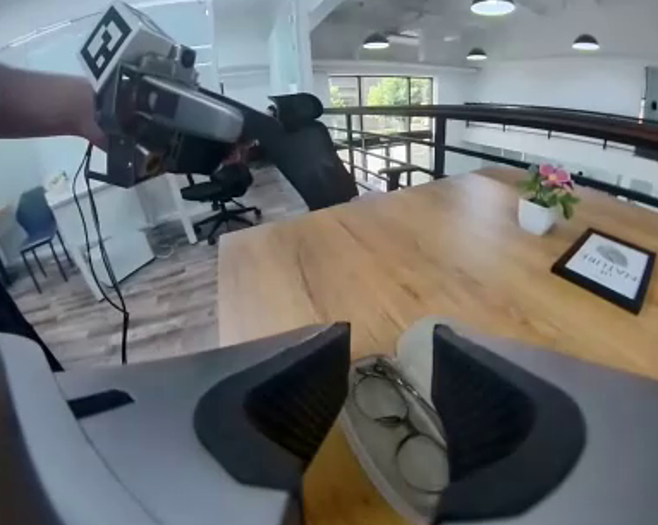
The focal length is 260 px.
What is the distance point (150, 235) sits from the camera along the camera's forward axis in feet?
8.589

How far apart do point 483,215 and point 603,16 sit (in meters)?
5.901

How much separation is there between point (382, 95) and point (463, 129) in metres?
2.193

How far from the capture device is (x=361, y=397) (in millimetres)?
240

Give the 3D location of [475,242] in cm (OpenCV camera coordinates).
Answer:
(27.0, -2.8, 43.5)

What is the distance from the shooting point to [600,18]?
1.582 m

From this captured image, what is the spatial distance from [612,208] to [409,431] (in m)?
0.733

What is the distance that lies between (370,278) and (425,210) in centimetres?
27.5

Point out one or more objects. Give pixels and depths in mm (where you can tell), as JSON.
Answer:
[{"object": "case", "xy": [418, 356], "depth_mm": 253}, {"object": "glasses", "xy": [397, 422]}]

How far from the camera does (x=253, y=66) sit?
3.042 m

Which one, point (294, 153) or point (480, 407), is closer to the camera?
point (480, 407)

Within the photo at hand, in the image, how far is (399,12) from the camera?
3.721m

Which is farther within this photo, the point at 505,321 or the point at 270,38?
the point at 270,38

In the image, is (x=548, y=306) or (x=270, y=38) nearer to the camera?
(x=548, y=306)

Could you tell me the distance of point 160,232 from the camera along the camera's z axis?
8.699ft

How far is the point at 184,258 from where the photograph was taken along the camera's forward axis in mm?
2174

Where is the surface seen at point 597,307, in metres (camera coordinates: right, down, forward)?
(0.359, 0.088, 0.249)

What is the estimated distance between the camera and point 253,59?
9.783ft
